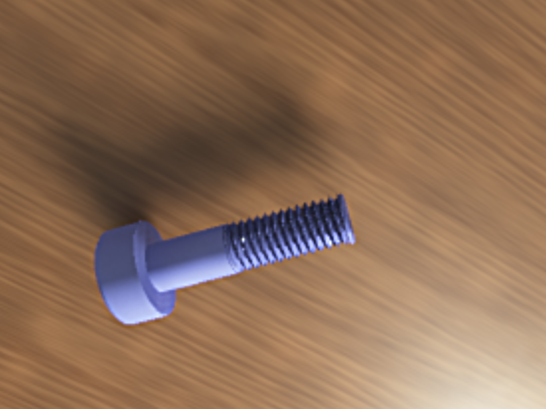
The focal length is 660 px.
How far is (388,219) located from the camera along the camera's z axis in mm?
267

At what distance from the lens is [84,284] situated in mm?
288

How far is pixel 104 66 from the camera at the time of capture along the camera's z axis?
246 millimetres

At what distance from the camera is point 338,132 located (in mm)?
252

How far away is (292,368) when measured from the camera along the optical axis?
0.30 meters

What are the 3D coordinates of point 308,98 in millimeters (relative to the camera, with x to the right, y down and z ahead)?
(13, -39, 247)

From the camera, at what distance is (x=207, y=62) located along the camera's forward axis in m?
0.24

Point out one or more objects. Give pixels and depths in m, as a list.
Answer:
- bolt (205, 255): 0.246 m

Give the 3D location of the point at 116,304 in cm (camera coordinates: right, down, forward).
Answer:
(-5.8, 3.7, 24.5)

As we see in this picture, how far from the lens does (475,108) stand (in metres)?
0.25

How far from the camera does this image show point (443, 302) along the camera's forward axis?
0.28 m
